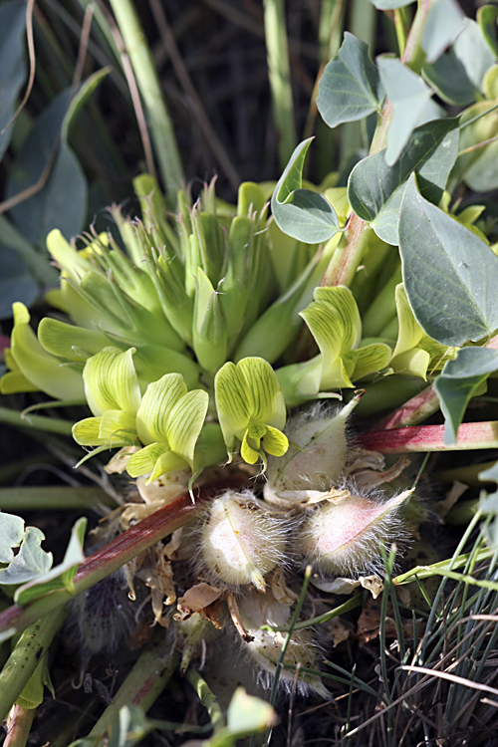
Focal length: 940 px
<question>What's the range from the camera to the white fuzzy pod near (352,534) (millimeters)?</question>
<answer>173</answer>
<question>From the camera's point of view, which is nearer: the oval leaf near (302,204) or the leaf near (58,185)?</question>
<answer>oval leaf</answer>
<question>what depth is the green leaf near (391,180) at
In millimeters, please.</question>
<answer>167</answer>
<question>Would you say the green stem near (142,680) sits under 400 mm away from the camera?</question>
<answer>Yes</answer>
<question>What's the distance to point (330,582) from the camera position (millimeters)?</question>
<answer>181</answer>
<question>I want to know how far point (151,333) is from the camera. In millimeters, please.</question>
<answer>189</answer>
